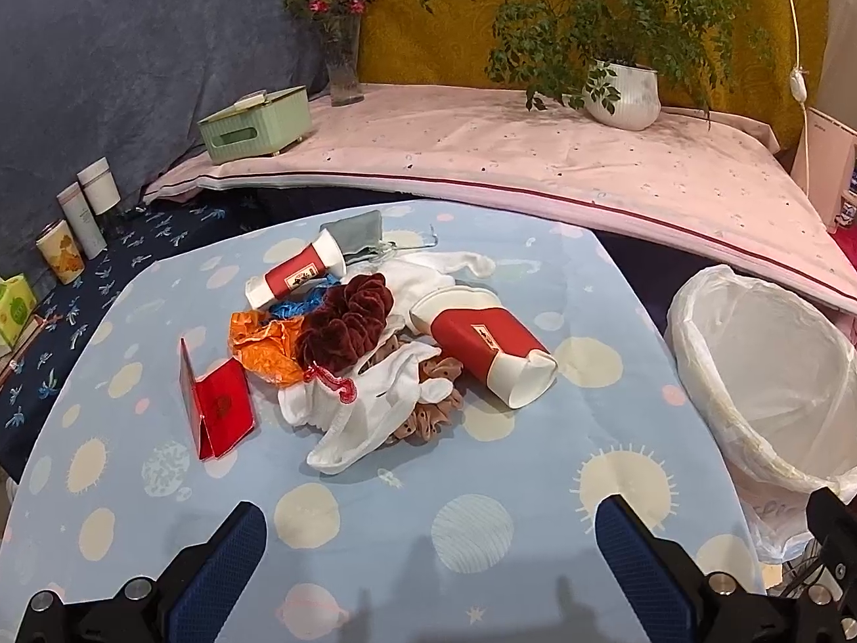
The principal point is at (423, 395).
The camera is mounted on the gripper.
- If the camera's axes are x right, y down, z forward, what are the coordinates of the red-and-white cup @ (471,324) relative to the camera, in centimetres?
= (2.9, -3.8, 26.5)
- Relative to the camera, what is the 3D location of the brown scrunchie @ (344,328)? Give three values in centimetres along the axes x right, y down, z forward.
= (-4.9, -3.2, 23.4)
